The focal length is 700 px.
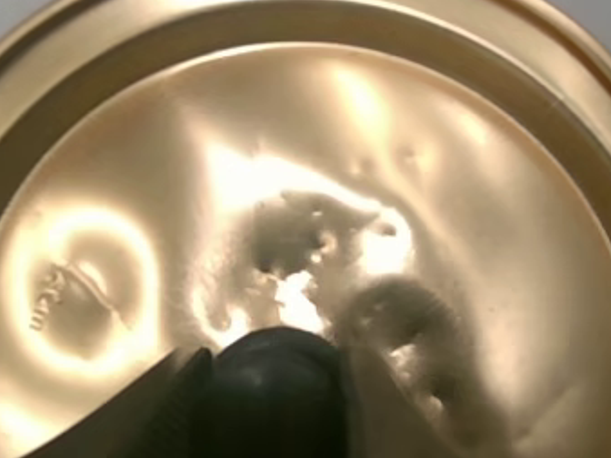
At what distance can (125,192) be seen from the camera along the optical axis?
145 millimetres

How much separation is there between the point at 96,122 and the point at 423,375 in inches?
3.28

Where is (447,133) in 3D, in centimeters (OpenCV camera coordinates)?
(2.8, -1.9, 13.7)

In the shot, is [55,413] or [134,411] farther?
[55,413]

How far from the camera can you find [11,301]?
14.8 centimetres

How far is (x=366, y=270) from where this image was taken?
137 millimetres

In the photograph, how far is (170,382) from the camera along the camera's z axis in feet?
0.356

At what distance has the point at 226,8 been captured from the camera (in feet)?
0.444

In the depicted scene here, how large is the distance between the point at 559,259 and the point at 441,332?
2.7 cm

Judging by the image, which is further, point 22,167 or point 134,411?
point 22,167

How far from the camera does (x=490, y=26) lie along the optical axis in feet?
0.415

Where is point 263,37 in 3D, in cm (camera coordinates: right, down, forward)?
(-0.8, -3.9, 14.1)

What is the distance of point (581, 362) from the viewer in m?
0.132

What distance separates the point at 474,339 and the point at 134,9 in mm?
92

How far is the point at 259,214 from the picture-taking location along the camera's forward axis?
14.1cm

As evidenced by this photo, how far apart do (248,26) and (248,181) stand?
31 mm

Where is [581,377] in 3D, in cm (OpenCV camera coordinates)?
(5.3, 2.8, 13.2)

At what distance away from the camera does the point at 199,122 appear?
0.469 feet

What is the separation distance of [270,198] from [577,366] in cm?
6.8

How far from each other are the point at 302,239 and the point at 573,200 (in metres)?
0.053
